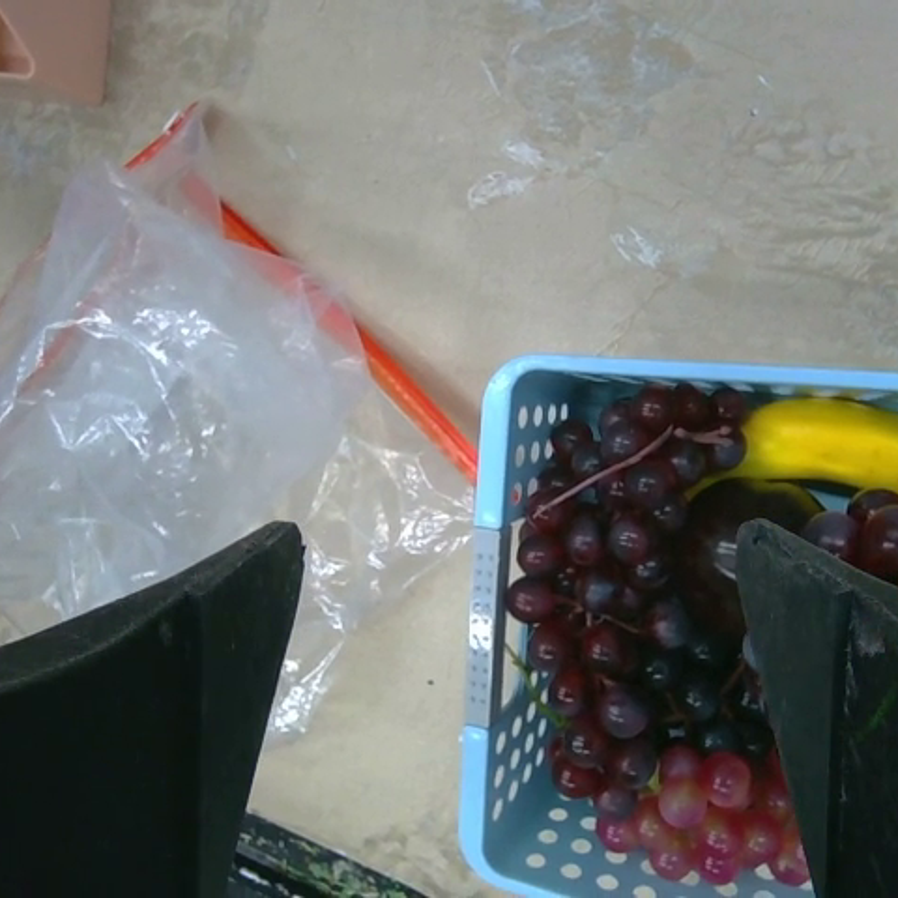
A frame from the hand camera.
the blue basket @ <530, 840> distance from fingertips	21 cm
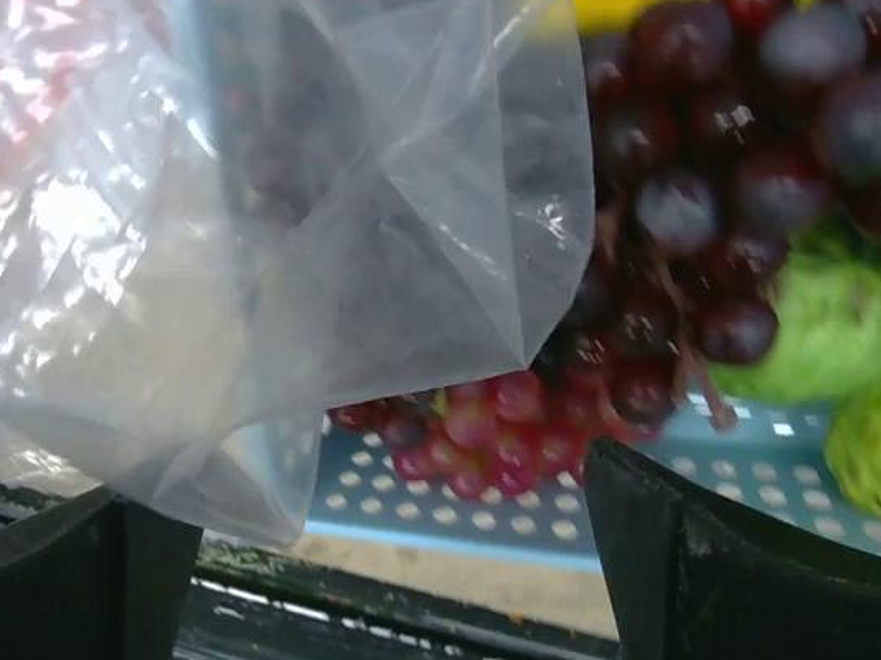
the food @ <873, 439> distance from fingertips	16 cm
